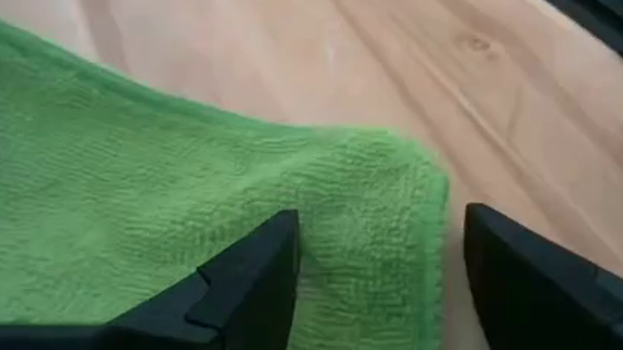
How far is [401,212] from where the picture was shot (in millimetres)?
112

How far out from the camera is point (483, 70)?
0.142m

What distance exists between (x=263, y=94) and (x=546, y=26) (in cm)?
9.4

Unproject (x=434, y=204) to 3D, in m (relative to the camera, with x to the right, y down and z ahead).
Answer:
(0.029, 0.007, 0.112)

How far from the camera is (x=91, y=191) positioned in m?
0.132

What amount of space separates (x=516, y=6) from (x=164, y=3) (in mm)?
126

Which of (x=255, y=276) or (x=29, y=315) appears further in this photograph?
(x=29, y=315)

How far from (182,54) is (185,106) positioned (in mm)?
28

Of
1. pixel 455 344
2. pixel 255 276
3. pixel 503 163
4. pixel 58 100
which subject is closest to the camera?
pixel 255 276

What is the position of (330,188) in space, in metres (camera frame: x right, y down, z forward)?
(0.005, 0.003, 0.119)

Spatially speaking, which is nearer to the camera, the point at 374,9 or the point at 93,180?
the point at 93,180

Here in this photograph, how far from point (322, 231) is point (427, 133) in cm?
4.2

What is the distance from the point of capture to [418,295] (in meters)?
0.104

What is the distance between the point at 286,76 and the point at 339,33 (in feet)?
0.082

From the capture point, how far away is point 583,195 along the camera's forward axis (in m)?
0.115

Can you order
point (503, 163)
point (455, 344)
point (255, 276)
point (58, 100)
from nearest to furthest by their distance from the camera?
point (255, 276) < point (455, 344) < point (503, 163) < point (58, 100)

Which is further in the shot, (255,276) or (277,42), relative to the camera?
(277,42)

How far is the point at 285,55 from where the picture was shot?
0.155 m

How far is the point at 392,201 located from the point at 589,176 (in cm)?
5.1

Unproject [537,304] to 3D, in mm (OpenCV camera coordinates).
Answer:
(35, 20, 74)

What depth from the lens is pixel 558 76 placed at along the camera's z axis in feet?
0.448

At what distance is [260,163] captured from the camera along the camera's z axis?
0.130 m

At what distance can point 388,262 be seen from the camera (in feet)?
0.352
